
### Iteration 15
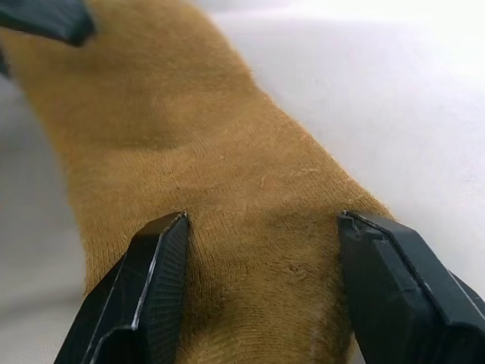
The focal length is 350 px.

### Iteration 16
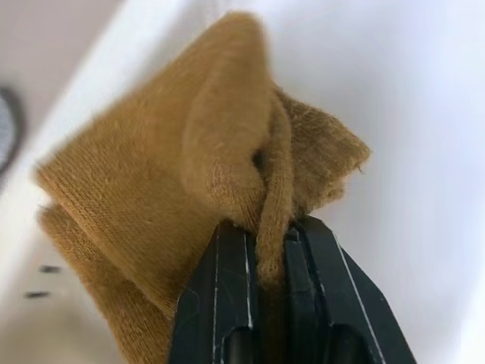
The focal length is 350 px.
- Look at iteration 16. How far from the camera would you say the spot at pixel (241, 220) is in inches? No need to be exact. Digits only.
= 3
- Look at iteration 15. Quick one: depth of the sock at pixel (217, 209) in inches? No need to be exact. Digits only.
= 4
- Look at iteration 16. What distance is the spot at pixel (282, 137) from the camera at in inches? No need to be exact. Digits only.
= 4
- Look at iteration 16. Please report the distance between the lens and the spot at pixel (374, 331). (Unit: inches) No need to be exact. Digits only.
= 2
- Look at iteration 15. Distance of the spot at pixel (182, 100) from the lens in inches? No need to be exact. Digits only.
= 5
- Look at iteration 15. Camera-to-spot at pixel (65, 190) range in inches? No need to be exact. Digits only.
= 4
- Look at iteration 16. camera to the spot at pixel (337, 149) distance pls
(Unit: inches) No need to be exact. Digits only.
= 4
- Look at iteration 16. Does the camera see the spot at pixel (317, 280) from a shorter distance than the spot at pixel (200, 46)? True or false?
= True.
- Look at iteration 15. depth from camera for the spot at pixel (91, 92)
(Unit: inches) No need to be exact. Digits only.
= 5
